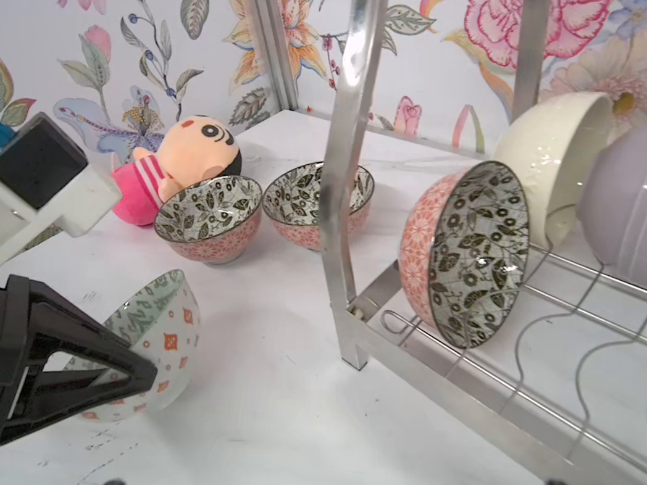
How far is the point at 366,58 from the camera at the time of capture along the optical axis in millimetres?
226

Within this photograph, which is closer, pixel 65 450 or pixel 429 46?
pixel 65 450

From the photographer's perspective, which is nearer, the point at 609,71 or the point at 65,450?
the point at 65,450

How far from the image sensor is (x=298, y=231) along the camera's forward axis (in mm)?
394

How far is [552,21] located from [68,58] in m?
0.609

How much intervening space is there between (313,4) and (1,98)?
0.457 m

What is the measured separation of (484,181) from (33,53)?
0.587 meters

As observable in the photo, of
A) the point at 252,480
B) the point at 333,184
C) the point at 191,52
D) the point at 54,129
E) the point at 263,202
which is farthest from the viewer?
the point at 191,52

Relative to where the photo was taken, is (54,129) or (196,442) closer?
(54,129)

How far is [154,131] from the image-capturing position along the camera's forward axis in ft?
2.273

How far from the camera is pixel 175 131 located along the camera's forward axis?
1.755 feet

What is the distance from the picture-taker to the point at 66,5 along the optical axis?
56.4 centimetres

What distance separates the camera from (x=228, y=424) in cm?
30.9

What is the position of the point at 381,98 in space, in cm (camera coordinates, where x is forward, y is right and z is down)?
(67.2, 9.3, -21.4)

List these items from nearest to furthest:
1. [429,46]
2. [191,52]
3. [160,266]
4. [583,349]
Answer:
[583,349]
[160,266]
[429,46]
[191,52]

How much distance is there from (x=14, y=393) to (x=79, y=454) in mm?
162

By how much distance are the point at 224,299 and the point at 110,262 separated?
18.3 centimetres

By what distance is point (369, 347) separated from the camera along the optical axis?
27.7 cm

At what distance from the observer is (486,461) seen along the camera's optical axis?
256 mm

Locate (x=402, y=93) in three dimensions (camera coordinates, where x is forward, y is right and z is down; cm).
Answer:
(63.8, 12.0, -21.0)

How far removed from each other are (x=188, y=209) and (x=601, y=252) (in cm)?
40.6

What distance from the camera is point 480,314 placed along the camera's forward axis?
0.994 ft

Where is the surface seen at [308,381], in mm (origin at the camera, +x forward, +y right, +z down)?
(326, -11, 104)
